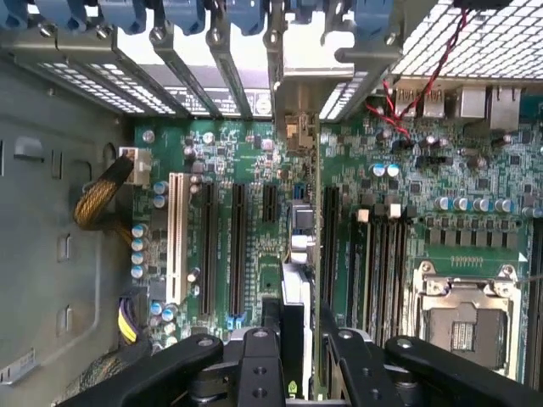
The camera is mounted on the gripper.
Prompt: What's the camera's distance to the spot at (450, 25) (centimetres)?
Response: around 13.2 centimetres

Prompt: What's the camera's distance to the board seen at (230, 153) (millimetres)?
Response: around 226 millimetres

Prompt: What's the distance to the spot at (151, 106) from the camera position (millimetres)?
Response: around 198 millimetres

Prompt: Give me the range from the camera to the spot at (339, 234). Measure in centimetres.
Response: around 22.8 centimetres

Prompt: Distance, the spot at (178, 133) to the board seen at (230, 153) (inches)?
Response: around 1.5 inches

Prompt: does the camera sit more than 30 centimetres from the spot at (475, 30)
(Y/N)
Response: N

